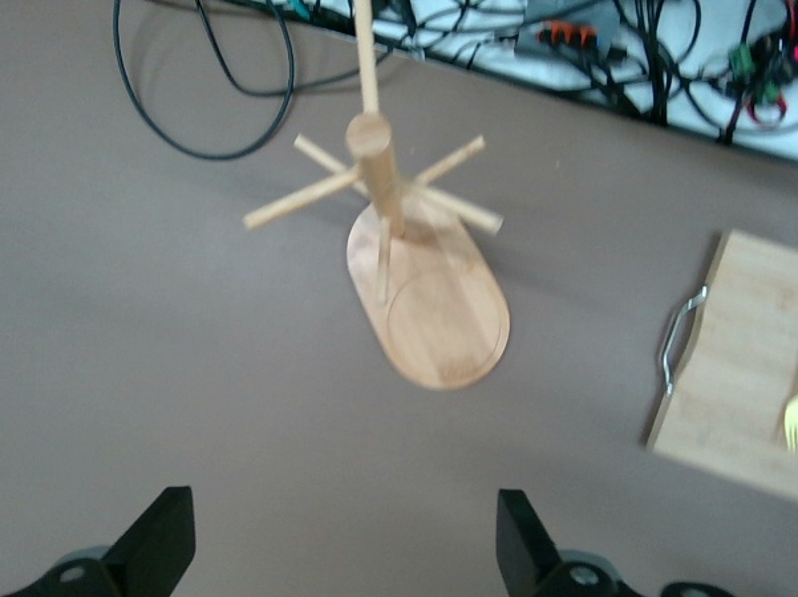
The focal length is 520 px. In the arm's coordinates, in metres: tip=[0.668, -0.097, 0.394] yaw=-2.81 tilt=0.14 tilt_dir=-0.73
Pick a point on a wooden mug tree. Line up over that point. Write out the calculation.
Wooden mug tree: pixel (430, 295)
Going straight down, the gripper lands at: (393, 392)
Error right in the image ≈ 0.043 m
Error up in the image ≈ 0.104 m
Image right, in the arm's axes = (cos(yaw), sin(yaw)) = (cos(-2.81), sin(-2.81)) = (-0.946, -0.326)
Image up, in the arm's axes = (-sin(yaw), cos(yaw)) = (0.326, -0.946)
Move = error right × image right + error up × image up = 0.043 × (-0.946, -0.326) + 0.104 × (0.326, -0.946) = (-0.007, -0.112) m
Goal = tip + move = (0.668, -0.097) + (-0.007, -0.112) = (0.661, -0.209) m
Distance to move = √((-0.007)² + (-0.112)²) = 0.112 m
Already lined up (within 0.02 m)? 0.112 ≥ 0.02, so no
